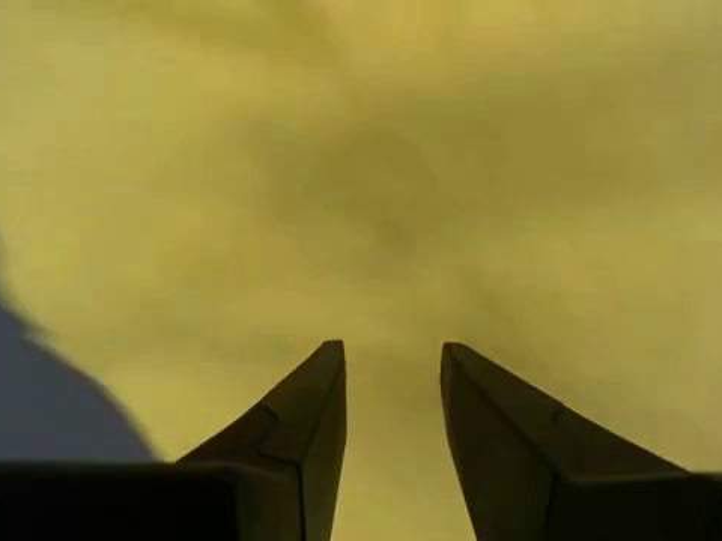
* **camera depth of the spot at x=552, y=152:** 13.4 cm
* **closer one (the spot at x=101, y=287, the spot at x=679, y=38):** The spot at x=679, y=38
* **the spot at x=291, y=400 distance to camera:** 7.3 cm
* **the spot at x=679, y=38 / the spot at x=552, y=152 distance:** 4.1 cm
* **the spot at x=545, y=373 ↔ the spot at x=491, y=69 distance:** 8.6 cm
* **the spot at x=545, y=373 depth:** 14.1 cm
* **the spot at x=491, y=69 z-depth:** 13.3 cm
